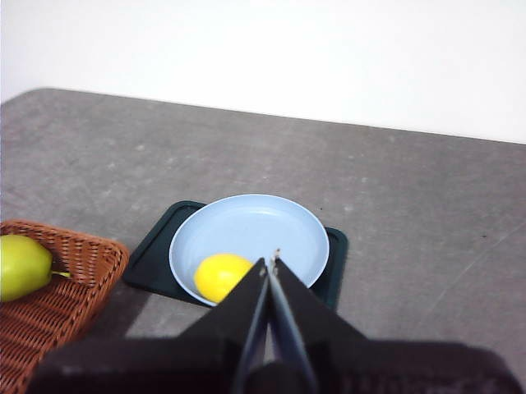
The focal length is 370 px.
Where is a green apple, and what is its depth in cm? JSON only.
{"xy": [24, 264], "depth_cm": 40.3}
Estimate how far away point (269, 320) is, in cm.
11.8
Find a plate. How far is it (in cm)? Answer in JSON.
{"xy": [256, 226], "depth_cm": 52.0}
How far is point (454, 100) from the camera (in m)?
0.705
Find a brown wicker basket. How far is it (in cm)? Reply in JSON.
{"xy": [49, 304], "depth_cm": 42.1}
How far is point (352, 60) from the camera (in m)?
0.715
